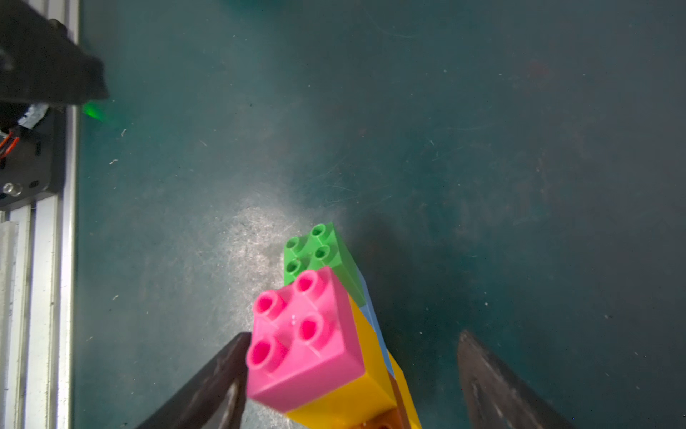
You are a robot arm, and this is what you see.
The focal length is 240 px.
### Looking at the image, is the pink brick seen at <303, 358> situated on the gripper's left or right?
Left

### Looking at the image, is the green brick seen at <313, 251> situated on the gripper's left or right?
Left

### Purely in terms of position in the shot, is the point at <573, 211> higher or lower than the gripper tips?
Higher

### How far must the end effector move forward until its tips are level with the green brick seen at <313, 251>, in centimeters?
About 4.2 cm

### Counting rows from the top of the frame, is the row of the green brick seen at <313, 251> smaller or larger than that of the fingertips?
Smaller

